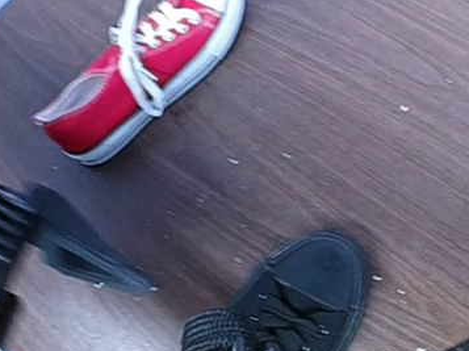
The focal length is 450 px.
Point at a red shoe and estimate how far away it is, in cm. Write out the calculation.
Pixel: (160, 53)
Opposite edges: (111, 29), (181, 95)
Size in the image = √((181 − 111)² + (95 − 29)²) = 96 px
True size ≈ 9.6 cm
Depth = focal length × true size ÷ size in the image = 450 × 9.6 ÷ 96 = 45.0 cm
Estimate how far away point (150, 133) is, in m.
0.431
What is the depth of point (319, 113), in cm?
39.7
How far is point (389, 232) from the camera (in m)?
0.332
